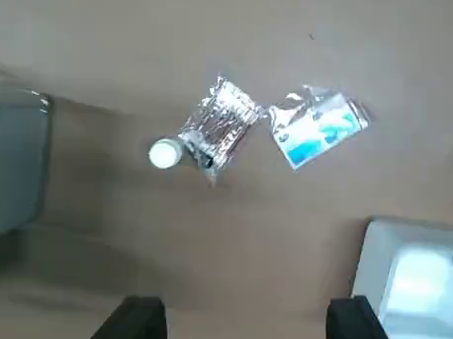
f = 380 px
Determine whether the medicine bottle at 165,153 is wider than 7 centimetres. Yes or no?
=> No
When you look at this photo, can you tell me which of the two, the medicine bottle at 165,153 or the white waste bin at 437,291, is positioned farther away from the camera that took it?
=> The white waste bin
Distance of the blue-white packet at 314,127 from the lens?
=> 49 centimetres
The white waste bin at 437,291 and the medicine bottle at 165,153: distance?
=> 41 centimetres
